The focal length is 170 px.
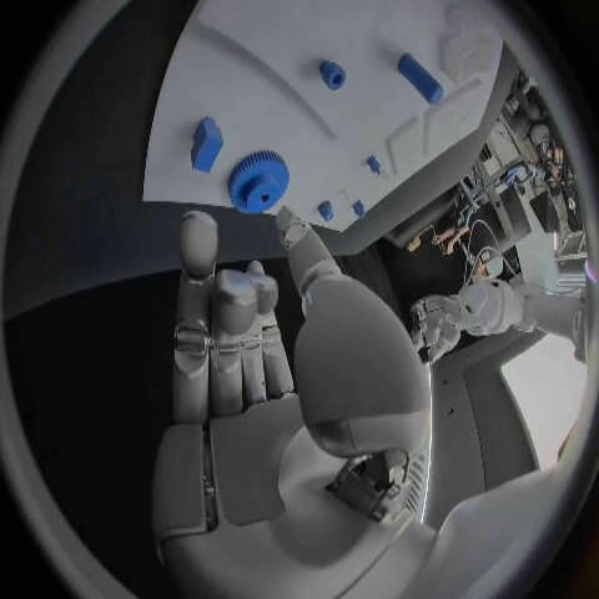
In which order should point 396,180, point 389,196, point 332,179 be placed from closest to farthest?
point 332,179 < point 396,180 < point 389,196

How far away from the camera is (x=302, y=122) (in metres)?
0.109

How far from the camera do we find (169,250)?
0.555 ft

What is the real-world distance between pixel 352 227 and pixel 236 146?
0.371m

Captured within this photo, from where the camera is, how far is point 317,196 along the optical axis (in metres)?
0.218

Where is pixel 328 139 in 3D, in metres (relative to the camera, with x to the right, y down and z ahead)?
(0.033, -0.125, 0.134)

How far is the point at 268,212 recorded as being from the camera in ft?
0.685

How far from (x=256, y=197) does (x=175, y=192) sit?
7.2cm

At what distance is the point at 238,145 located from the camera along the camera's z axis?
0.106m

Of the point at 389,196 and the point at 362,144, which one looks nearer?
the point at 362,144

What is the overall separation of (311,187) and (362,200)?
5.74 inches

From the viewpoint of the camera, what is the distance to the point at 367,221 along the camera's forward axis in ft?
1.384

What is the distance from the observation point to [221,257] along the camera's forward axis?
249mm

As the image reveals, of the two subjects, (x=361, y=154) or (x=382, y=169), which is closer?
(x=361, y=154)

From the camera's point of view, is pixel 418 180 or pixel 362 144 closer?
pixel 362 144

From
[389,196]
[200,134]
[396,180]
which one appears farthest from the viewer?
[389,196]

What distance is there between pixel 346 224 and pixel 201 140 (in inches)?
13.45

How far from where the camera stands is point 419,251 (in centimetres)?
218.2

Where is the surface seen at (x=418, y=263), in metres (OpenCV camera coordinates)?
(1.971, -0.452, 2.226)

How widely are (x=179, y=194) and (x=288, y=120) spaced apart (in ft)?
0.337

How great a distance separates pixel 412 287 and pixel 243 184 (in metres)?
2.941

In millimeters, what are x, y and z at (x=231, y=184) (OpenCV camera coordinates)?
(-55, -81, 129)

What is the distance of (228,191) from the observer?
0.447 ft
